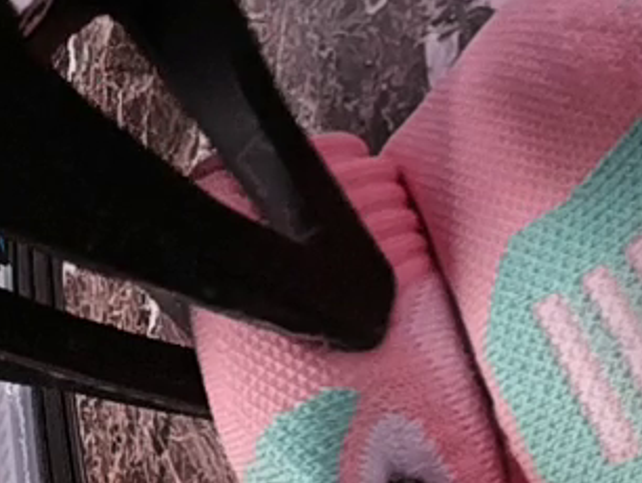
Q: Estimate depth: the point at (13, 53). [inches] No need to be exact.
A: 3
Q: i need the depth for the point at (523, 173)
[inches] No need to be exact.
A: 4
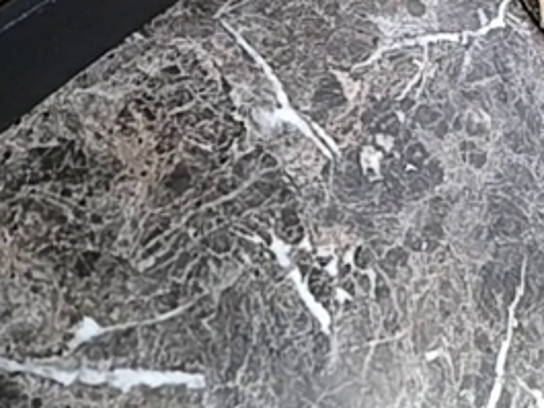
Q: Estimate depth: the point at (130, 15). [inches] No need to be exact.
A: 9
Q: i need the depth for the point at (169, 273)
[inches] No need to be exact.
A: 9
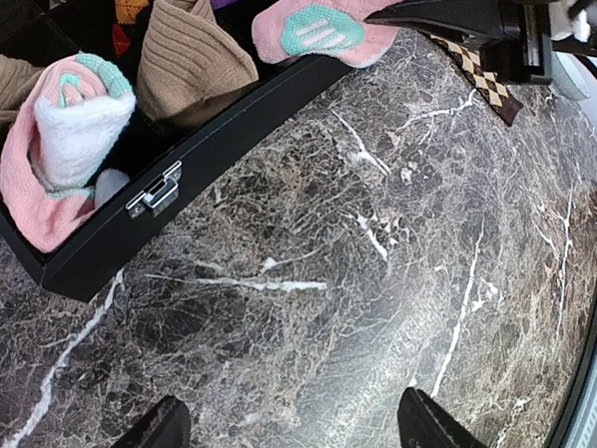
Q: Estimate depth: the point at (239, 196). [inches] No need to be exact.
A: 9
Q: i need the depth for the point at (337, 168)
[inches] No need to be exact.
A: 10
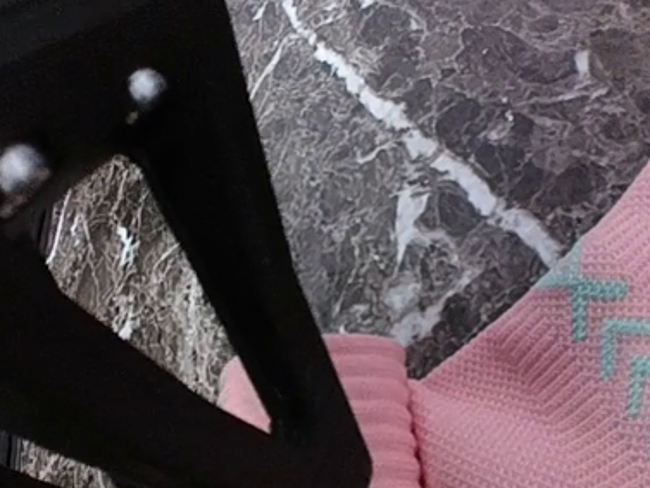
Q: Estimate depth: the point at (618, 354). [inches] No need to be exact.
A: 3
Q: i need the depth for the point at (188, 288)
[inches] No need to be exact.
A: 7
